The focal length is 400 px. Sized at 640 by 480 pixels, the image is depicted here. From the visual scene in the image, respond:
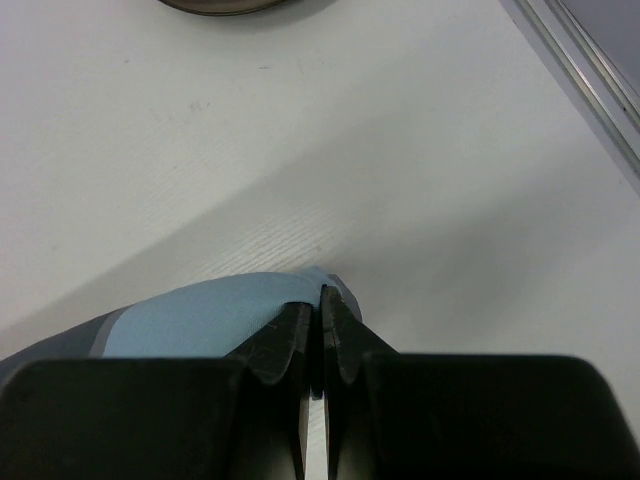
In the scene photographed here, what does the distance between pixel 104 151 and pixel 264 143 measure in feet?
0.447

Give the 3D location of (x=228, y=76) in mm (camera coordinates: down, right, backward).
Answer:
(-132, -71, -319)

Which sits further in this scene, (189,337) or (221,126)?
(221,126)

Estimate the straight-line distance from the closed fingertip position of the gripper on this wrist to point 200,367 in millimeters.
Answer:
111

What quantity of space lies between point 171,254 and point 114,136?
11.1 centimetres

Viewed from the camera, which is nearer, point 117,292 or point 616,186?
point 616,186

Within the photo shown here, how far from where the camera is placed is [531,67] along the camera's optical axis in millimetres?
292

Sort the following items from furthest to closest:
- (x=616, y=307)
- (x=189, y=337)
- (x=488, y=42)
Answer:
(x=488, y=42) > (x=616, y=307) > (x=189, y=337)

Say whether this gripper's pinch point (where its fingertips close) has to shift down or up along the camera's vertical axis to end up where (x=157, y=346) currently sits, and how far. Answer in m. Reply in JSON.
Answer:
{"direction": "down", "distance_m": 0.032}

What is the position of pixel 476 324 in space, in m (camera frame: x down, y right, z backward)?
(0.063, 0.117, -0.287)

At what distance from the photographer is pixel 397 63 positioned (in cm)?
30.3

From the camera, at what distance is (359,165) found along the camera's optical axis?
0.994 feet

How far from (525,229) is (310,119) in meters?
0.181

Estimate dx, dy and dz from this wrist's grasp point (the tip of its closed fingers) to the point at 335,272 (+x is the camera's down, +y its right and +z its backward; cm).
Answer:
(0.5, 1.4, -15.2)

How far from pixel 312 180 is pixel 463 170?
0.373 ft

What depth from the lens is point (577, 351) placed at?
0.278 m

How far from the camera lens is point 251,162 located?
0.312 m

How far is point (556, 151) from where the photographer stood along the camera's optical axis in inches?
11.26

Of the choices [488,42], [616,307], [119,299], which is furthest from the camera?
[119,299]

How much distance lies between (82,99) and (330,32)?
215 millimetres

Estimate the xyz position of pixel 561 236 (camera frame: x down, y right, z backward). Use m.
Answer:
(-0.002, 0.177, -0.282)

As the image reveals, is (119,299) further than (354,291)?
Yes

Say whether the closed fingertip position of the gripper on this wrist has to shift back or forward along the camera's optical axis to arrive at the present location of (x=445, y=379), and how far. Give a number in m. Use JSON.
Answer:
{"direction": "back", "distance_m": 0.117}

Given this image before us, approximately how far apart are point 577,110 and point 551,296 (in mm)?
139

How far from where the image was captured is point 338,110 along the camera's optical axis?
1.008ft

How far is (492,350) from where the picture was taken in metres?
0.285

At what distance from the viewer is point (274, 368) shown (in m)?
0.073
